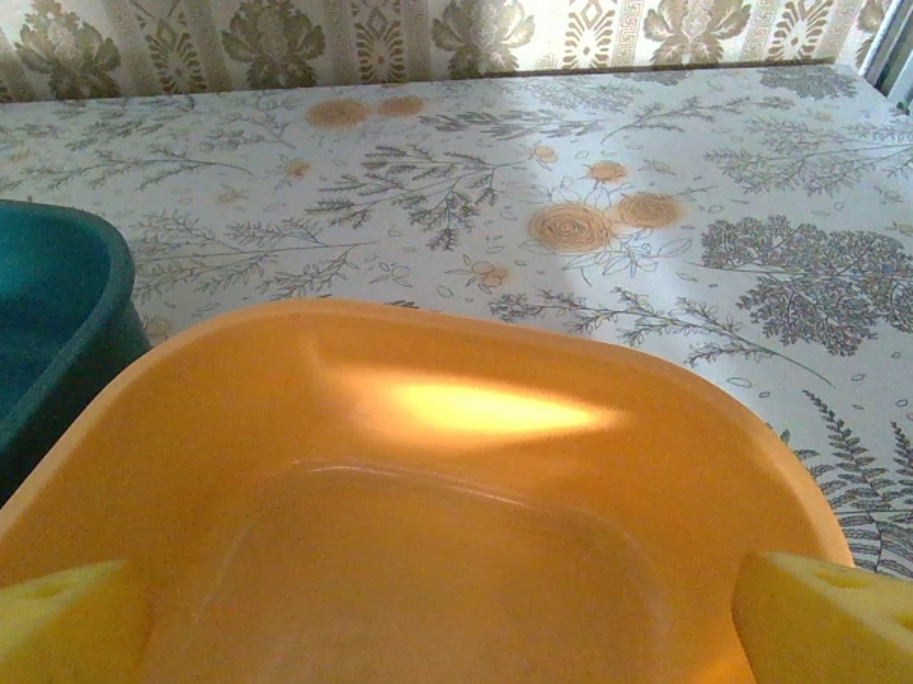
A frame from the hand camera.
Input: Determine the left-right offset of the yellow bin at (388,514) from the fingertips. [centimeters] Count right as positive.
Output: -1.5
Input: How far is the teal bin at (43,320) from my fingertips, in centimeters?
Output: 21.1
Input: How far ahead along the tool axis is the yellow bin at (388,514) from the TCP, in centimeters?
Output: 7.6
